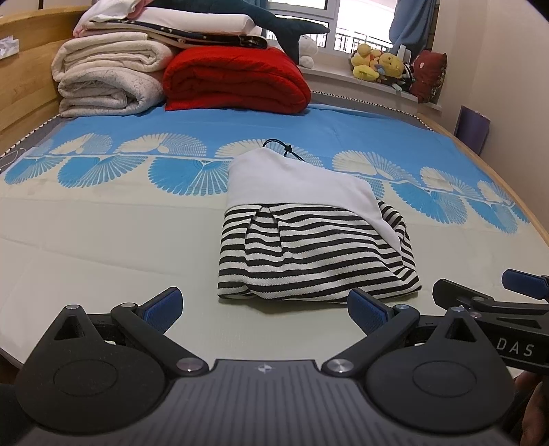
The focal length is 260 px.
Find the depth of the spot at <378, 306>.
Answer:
The spot at <378, 306> sits about 10.5 centimeters away.
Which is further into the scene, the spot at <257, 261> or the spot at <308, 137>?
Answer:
The spot at <308, 137>, by depth.
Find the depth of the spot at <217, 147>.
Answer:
The camera is 64.7 centimeters from the spot at <217, 147>.
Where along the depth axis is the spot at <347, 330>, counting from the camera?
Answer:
The depth is 29.3 centimeters.
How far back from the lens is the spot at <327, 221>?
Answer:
Somewhere near 35.2 centimeters.
